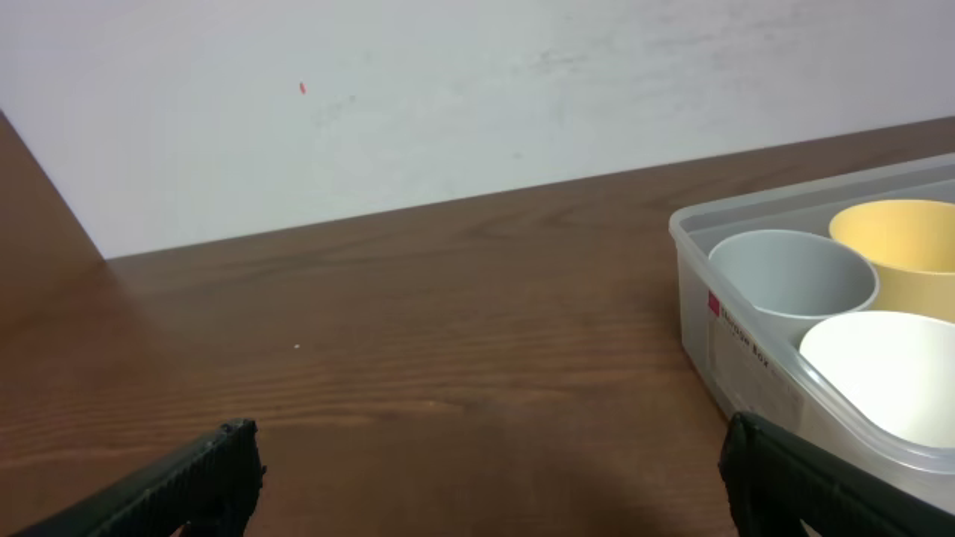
To line the gripper up with the yellow cup at pixel 900,245, it needs to move 237 mm to the right.
The grey cup at pixel 790,272 lies to the gripper's right.
To reach the white cup at pixel 881,372, the hand has to go right.
In the gripper's forward direction, the gap from the tips to the white cup at pixel 881,372 measures 77 mm.
